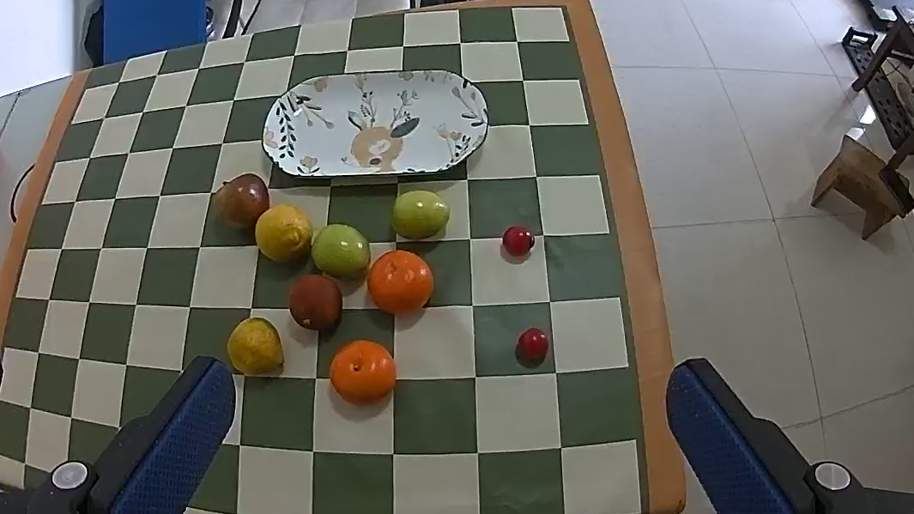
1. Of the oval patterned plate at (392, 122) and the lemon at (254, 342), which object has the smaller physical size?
lemon
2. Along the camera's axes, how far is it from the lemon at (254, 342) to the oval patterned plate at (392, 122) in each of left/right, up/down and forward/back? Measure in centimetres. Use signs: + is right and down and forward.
+11.7, -23.4, +16.9
